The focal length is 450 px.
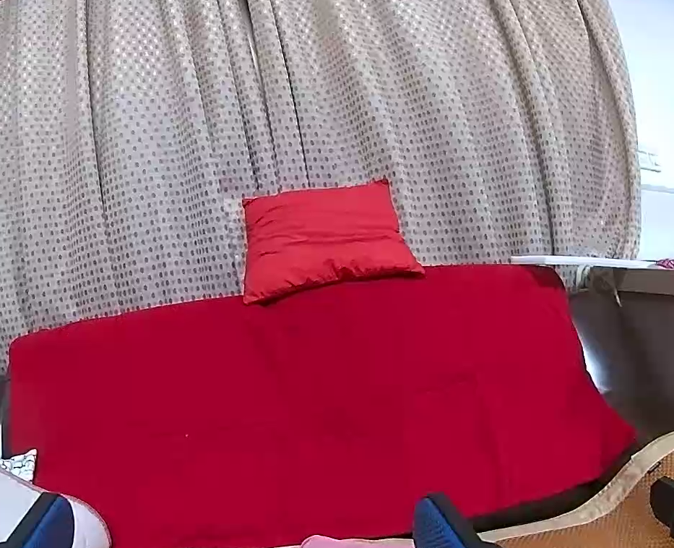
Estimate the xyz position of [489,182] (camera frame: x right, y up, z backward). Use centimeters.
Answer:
(48.8, 30.3, -134.3)

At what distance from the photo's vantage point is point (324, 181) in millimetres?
1354

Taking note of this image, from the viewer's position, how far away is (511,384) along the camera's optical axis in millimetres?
912

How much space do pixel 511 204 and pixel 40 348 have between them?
1.438 metres

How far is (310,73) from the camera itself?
1.336m

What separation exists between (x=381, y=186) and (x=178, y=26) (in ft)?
2.645

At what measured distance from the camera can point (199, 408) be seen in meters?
0.877

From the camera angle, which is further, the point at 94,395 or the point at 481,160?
the point at 481,160

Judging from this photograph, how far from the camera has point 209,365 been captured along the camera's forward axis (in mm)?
934

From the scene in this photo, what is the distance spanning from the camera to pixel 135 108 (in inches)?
47.12

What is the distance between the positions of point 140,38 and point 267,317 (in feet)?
3.298

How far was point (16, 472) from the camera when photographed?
2.502ft

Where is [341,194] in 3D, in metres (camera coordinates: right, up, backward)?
(0.018, 0.234, -1.308)

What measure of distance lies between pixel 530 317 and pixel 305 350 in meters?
0.555

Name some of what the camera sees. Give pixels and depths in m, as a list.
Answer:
- red blanket (315, 405): 0.885 m
- red cushion (326, 238): 1.147 m

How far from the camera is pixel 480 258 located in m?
1.304

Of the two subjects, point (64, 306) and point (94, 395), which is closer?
point (94, 395)

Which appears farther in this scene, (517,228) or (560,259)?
(517,228)
